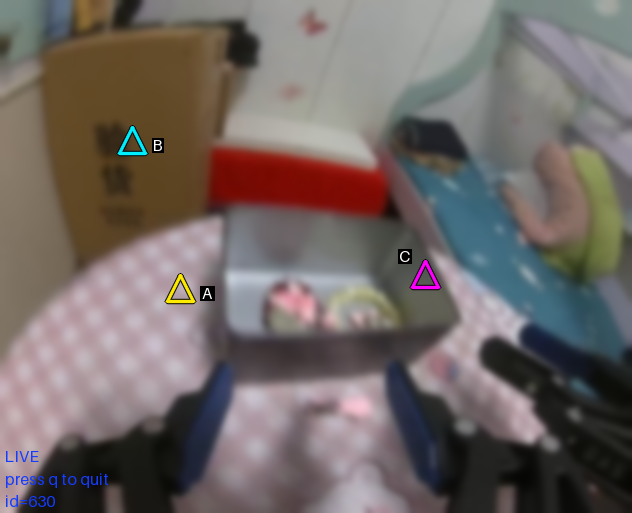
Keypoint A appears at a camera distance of 8.6 inches.
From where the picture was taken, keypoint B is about 24.9 inches away.
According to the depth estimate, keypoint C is 8.5 inches from the camera.
